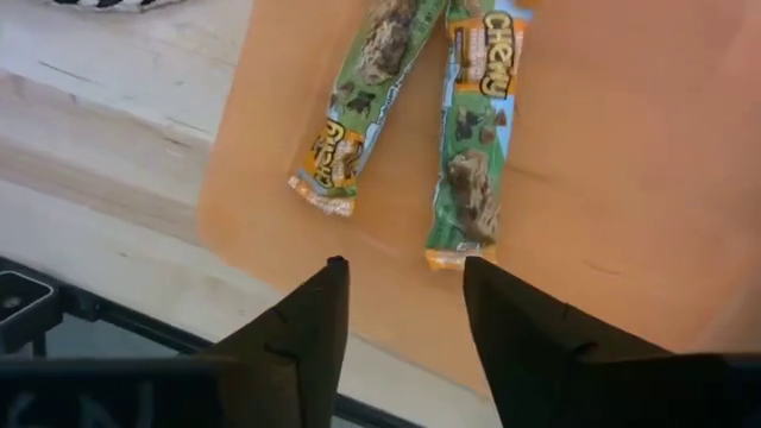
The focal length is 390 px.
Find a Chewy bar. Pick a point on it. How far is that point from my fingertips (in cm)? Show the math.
Where the fingertips would meet: pixel (415, 276), depth ≈ 10.9 cm
Chewy bar: pixel (395, 33), depth ≈ 16.7 cm
Forward = object depth - fingertip depth = 16.7 - 10.9 = 5.8 cm
Right of the fingertips ≈ -0.3 cm
Down from the fingertips ≈ -9.5 cm
Straight-line distance = sqrt(forward^2 + right^2 + down^2) = sqrt(5.8^2 + (-0.3)^2 + (-9.5)^2) = 11.1 cm
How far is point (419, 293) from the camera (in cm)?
22.0
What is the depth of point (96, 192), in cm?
24.9
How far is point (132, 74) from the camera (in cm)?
21.7
